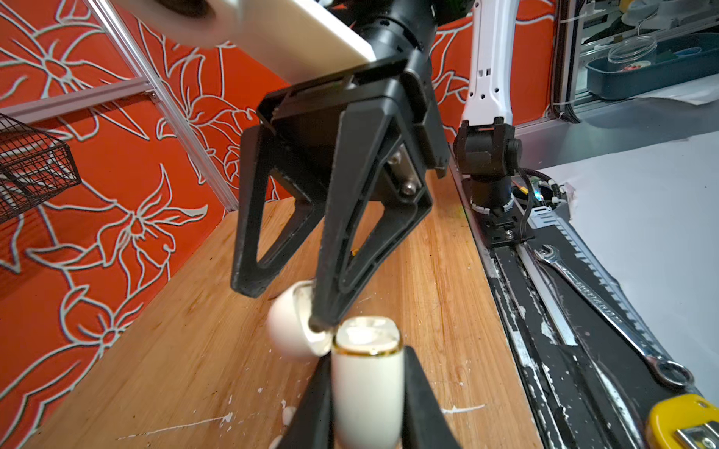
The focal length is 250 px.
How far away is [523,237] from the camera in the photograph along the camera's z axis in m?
0.376

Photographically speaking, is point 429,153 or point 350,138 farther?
point 429,153

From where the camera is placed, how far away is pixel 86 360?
51.8 centimetres

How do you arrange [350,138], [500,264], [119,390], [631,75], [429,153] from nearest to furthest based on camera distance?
1. [350,138]
2. [429,153]
3. [500,264]
4. [119,390]
5. [631,75]

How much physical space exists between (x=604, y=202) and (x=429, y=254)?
0.898 ft

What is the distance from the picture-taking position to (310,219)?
0.160 metres

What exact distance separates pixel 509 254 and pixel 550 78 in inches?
19.66

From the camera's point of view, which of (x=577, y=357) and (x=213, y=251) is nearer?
(x=577, y=357)

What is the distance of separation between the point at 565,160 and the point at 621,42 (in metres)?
0.445

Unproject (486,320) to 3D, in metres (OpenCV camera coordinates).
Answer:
(0.155, 0.109, 0.311)

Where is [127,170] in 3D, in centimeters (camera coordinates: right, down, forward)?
(-56.9, -12.6, 63.7)

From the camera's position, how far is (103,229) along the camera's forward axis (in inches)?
22.65

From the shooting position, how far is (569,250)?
1.115 feet

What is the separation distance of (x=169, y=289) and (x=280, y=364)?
0.422 metres

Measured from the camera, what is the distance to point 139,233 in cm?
63.8

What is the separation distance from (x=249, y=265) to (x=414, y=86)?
10.7cm

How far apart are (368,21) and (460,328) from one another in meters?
0.310

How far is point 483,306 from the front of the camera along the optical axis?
32.5cm

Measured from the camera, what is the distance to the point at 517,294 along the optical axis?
12.80 inches

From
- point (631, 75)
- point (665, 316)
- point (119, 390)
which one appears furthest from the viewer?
point (631, 75)

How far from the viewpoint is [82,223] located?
0.541 metres

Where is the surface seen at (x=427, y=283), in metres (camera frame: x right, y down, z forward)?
(0.103, 0.081, 0.381)

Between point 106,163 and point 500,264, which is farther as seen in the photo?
point 106,163
